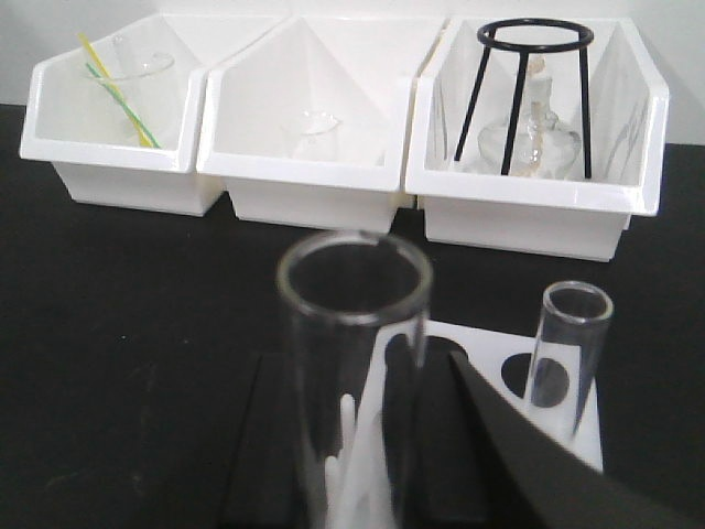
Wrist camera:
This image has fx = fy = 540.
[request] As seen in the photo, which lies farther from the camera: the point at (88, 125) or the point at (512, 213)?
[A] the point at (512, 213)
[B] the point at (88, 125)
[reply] [B] the point at (88, 125)
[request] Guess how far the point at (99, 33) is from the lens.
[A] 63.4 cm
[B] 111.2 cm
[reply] [A] 63.4 cm
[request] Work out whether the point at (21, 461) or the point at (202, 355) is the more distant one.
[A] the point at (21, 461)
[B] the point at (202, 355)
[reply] [B] the point at (202, 355)
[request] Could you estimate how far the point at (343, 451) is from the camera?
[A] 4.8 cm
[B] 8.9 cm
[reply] [B] 8.9 cm
